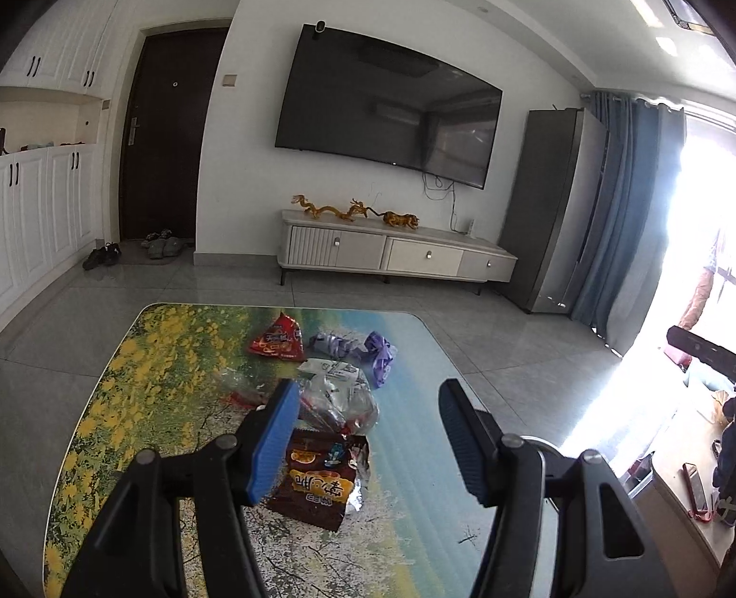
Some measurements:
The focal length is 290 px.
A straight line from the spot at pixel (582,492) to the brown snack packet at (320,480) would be 24 centimetres long.
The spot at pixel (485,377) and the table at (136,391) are 131 centimetres apart.
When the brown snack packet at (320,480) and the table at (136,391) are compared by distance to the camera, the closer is the brown snack packet.
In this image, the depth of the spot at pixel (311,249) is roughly 168 centimetres.
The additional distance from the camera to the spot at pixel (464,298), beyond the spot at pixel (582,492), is 207 centimetres.
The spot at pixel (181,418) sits 28 centimetres from the camera.
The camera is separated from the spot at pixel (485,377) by 125 centimetres.
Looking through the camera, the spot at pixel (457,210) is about 216 centimetres away.
